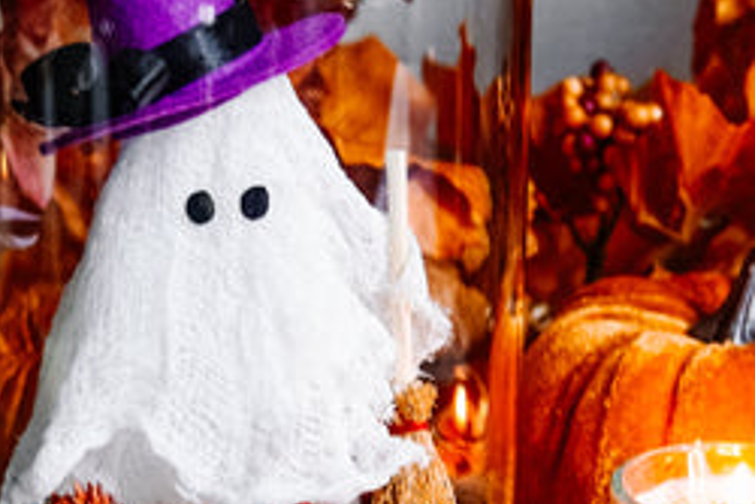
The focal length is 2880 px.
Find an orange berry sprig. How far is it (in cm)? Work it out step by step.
Location: (584, 152)
Opposite edges: (587, 276), (599, 61)
Size in pixels = √((599 − 587)² + (276 − 61)²) = 215 px
Real size ≈ 6.4 cm
Depth = focal length × real size ÷ size in pixels = 2880 × 6.4 ÷ 215 = 85.7 cm
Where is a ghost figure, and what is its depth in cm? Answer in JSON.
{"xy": [203, 252], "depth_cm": 68.5}
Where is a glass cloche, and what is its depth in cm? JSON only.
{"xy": [240, 239], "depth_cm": 68.5}
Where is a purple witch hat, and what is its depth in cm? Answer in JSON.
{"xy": [149, 13], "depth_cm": 67.1}
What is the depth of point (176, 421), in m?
0.69
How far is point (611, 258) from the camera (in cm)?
86.7
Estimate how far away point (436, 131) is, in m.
0.74
